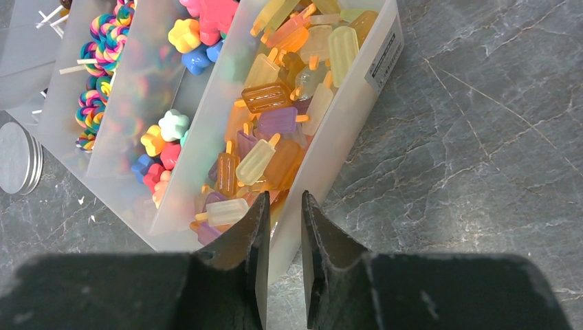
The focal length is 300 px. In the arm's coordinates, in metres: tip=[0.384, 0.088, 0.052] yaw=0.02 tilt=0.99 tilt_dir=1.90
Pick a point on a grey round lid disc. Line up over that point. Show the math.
Grey round lid disc: at (15, 144)
Where the gripper would land: (286, 199)
Offset right in the picture ≈ -0.354 m
Offset up in the picture ≈ 0.049 m
Picture right, in the arm's axes = (cos(yaw), sin(yaw)) = (cos(0.02), sin(0.02)) = (1.000, 0.020)
Picture up, in the arm's axes = (-sin(yaw), cos(yaw)) = (-0.020, 1.000)
Move = offset right × picture right + offset up × picture up = -0.354 × (1.000, 0.020) + 0.049 × (-0.020, 1.000) = (-0.355, 0.042) m
Goal = tip + move = (0.384, 0.088) + (-0.355, 0.042) = (0.029, 0.130) m
Distance to move = √((-0.355)² + 0.042²) = 0.357 m
Lined up to begin with (within 0.02 m)? 0.357 ≥ 0.02, so no
